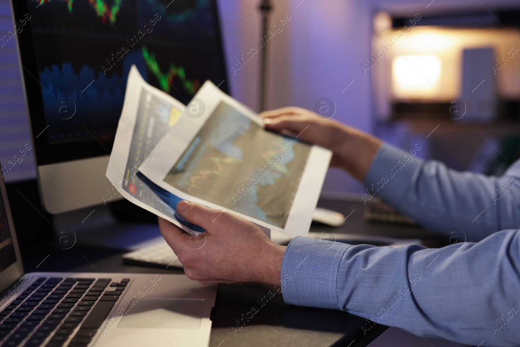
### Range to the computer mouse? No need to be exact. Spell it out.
one hundred ten centimetres

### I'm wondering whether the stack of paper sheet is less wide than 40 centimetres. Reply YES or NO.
YES

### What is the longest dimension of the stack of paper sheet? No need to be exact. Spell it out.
thirty centimetres

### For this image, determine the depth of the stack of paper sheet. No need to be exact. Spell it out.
ninety-one centimetres

